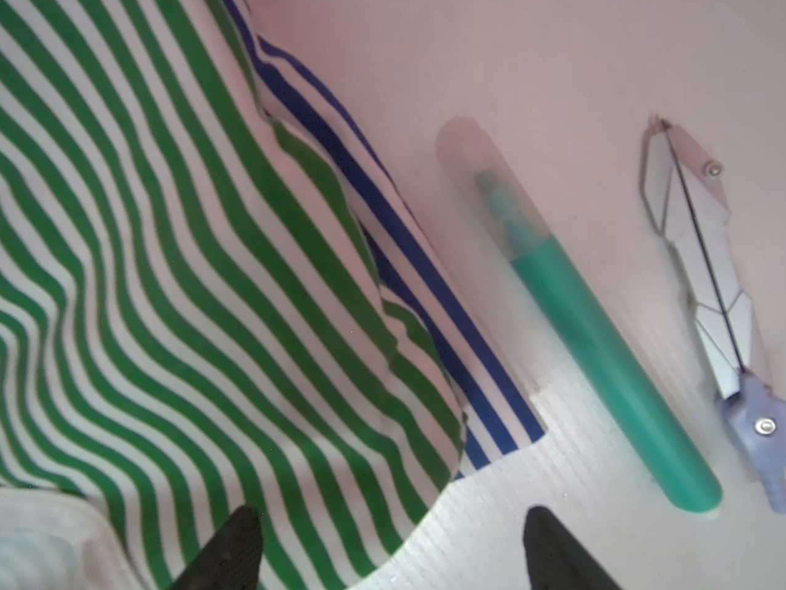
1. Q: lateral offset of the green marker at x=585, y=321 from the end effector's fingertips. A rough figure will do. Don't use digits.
Right: fifty-eight millimetres.
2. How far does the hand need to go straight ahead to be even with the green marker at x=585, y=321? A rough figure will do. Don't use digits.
Forty-seven millimetres.
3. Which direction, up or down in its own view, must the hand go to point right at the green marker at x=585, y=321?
Up.
